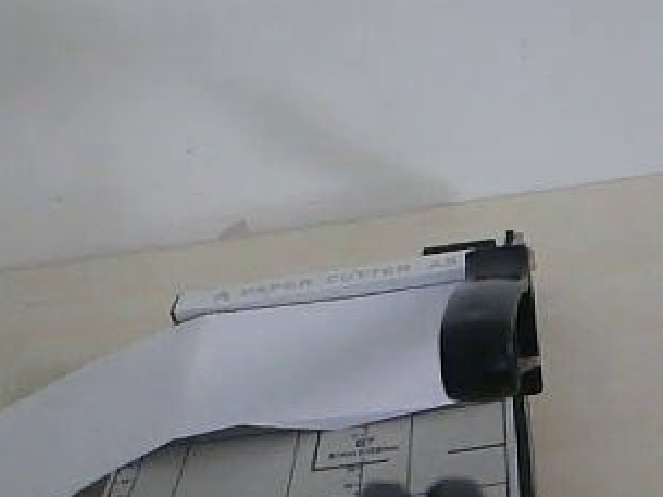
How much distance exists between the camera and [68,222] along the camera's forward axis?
758 millimetres

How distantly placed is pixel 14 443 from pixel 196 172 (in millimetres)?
229

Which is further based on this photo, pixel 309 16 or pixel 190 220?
pixel 190 220

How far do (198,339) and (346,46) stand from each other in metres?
0.21

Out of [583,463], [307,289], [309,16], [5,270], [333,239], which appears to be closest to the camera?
[583,463]

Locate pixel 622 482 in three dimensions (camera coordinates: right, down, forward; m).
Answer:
(0.125, 0.101, 0.455)

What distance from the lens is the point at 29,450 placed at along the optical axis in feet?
1.80

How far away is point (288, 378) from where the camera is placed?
50.6cm

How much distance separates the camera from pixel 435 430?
455 millimetres

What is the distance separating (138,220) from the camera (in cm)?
75.0

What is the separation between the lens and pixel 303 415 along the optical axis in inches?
18.80

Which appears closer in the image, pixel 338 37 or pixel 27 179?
pixel 338 37

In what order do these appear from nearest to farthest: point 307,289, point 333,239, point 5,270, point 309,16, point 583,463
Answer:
point 583,463, point 307,289, point 309,16, point 333,239, point 5,270

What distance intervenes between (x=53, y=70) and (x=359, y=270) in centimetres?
25.7

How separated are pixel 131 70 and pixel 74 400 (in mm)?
229

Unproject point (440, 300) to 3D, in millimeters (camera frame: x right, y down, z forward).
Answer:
(55, 26, 540)

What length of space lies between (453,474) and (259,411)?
0.328 feet

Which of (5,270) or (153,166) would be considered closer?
(153,166)

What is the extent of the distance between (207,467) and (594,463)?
0.559ft

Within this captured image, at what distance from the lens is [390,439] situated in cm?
45.8

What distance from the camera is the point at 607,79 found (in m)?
0.65

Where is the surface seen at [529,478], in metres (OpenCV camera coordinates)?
(0.078, 0.091, 0.418)

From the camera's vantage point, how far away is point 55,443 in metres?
0.54
